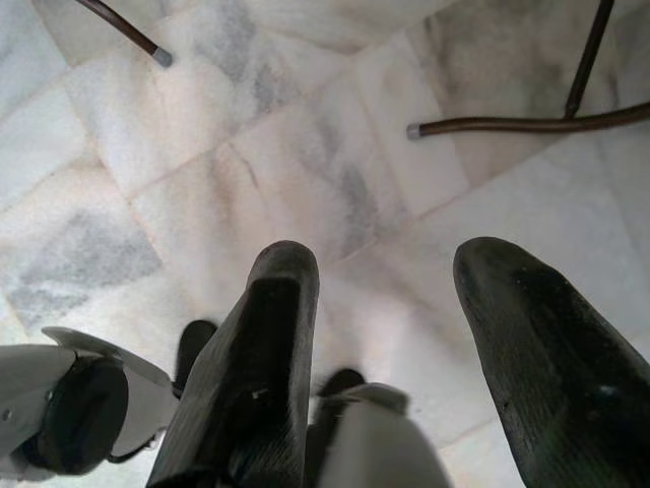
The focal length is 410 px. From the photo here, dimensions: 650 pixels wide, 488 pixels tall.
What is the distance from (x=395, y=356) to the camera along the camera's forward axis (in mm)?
638

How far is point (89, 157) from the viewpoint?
27.39 inches

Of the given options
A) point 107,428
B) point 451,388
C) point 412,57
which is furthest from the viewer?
point 412,57

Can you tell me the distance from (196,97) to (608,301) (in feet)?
2.482

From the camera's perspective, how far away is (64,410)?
272 millimetres

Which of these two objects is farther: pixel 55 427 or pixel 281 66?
pixel 281 66

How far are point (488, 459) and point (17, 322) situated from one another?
0.766 m

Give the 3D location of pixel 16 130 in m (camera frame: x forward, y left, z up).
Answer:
(0.706, 0.536, 0.189)

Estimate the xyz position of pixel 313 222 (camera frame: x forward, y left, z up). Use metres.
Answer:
(0.673, 0.022, 0.030)

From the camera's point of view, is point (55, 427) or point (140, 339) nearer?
point (55, 427)

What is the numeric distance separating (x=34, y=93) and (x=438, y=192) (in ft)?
2.361

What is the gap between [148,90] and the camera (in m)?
0.711

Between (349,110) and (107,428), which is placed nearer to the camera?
(107,428)

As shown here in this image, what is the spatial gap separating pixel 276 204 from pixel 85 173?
1.084 ft

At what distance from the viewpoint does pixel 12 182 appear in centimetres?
69.3

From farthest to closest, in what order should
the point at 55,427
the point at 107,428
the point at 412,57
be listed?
the point at 412,57
the point at 107,428
the point at 55,427

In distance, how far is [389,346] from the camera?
25.22 inches

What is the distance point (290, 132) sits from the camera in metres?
0.696

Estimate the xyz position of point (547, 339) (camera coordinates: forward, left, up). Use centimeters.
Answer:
(6.3, -3.4, -1.5)

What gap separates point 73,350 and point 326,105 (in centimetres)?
53.7

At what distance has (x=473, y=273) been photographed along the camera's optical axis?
9.1 centimetres

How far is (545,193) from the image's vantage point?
2.207 ft

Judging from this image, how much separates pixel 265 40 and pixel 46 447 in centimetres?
67.2
